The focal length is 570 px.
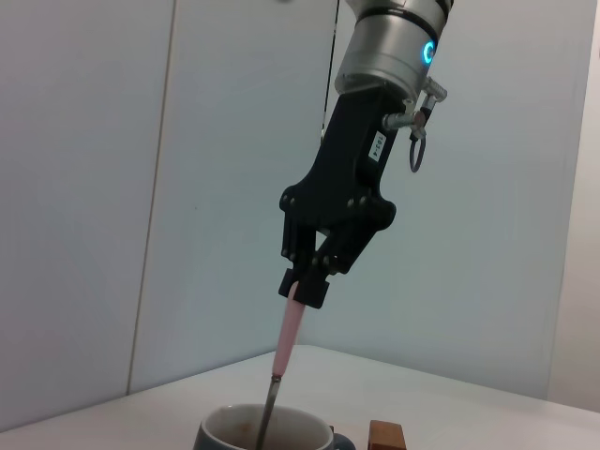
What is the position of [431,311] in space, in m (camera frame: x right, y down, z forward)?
(0.218, 0.134, 0.907)

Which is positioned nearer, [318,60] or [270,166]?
[270,166]

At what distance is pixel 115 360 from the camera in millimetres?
611

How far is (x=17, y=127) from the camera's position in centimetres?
48.0

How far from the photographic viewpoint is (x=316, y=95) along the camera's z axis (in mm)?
948

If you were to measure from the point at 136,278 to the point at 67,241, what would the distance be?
4.08 inches

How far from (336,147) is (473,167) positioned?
59.1 cm

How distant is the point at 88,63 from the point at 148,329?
0.294 meters

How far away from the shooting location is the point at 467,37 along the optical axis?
903 millimetres

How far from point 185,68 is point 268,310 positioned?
15.62 inches

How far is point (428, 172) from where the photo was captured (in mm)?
918

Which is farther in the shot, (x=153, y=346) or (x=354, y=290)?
(x=354, y=290)

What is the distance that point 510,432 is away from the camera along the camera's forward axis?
0.652 meters

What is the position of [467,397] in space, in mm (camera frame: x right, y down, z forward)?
(234, 229, 775)

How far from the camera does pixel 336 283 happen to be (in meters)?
0.968

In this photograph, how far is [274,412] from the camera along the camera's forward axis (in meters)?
0.374

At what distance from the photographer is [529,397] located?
0.808 meters

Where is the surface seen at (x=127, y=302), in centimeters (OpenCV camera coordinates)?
(-17.9, 8.1, 61.6)

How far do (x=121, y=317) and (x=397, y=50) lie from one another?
16.23 inches

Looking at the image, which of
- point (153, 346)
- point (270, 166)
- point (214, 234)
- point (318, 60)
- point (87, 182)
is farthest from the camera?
point (318, 60)

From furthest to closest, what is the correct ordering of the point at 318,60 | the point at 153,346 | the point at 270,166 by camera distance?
1. the point at 318,60
2. the point at 270,166
3. the point at 153,346

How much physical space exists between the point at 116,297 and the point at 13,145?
0.634 ft
